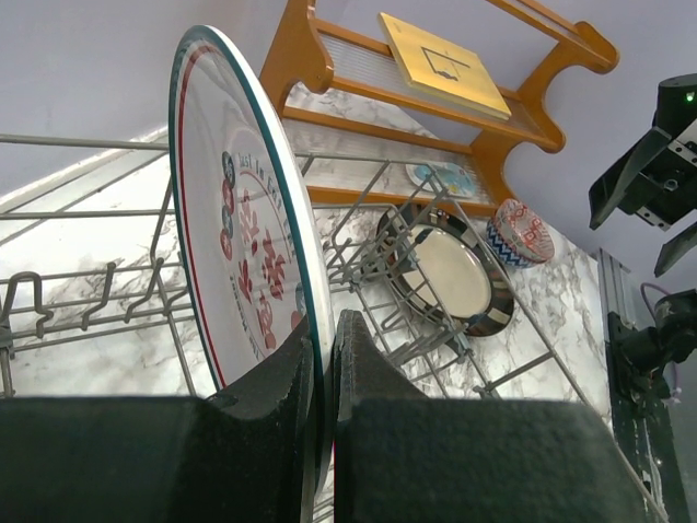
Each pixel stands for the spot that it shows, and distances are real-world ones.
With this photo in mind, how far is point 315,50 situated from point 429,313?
0.316 meters

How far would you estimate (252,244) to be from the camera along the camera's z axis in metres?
0.184

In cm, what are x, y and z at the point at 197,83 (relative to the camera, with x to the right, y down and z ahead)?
(-6.2, -7.4, 17.8)

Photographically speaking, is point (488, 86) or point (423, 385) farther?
point (488, 86)

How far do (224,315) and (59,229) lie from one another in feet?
0.880

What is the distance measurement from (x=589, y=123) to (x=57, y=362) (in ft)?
3.014

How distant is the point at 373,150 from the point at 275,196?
2.008 feet

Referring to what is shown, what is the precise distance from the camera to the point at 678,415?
2.323ft

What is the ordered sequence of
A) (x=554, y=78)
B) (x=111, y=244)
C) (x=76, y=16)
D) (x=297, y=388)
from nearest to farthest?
(x=297, y=388) < (x=76, y=16) < (x=111, y=244) < (x=554, y=78)

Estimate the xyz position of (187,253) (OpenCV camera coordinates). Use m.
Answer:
(-0.088, -0.004, 0.236)

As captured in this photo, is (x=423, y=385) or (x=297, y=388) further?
(x=423, y=385)

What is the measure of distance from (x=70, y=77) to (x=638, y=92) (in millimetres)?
869

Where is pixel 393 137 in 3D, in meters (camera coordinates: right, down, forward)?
(0.082, -0.226, 0.782)

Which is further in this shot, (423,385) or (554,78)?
(554,78)

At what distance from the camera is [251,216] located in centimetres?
17.9

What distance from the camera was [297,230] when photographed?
109 mm

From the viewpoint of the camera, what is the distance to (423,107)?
551 mm

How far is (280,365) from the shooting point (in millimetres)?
93

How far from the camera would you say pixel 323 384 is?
91 mm

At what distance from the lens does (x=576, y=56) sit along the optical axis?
27.77 inches

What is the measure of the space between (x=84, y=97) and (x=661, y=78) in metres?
0.872

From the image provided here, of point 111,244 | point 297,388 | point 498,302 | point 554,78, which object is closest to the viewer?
point 297,388

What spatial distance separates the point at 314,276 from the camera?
0.108 metres
